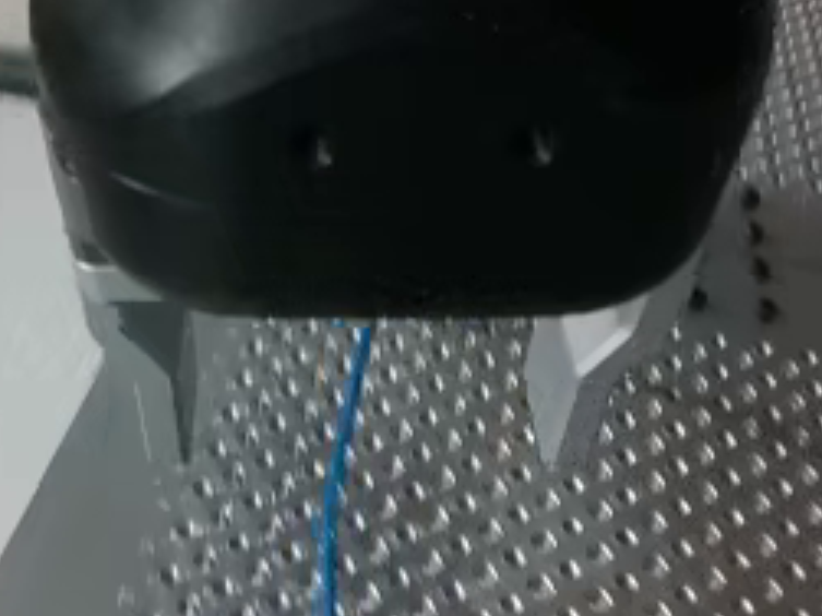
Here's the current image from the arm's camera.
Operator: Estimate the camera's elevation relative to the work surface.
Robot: Around 12.3 in.
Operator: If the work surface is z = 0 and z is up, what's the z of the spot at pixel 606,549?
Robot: Around 0.0 in.
